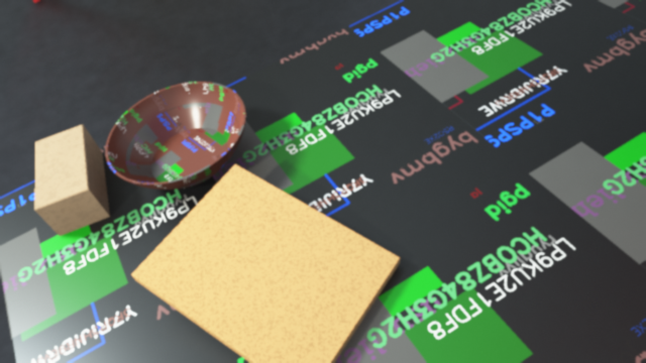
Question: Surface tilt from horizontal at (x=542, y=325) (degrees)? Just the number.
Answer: 0

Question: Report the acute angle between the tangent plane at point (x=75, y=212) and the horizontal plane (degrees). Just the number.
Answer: 90

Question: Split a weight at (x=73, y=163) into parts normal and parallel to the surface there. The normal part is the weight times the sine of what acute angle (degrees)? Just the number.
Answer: 90

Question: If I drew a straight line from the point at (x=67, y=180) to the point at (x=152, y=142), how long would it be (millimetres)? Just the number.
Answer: 89

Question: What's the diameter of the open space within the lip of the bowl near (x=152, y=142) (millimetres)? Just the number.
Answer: 125

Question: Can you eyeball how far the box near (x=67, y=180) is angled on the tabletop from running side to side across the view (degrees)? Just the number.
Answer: 70

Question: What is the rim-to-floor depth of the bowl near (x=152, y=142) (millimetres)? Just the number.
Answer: 36

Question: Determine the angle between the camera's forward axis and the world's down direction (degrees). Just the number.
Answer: 42

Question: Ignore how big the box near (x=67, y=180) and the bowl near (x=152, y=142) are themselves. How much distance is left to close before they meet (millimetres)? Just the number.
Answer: 18

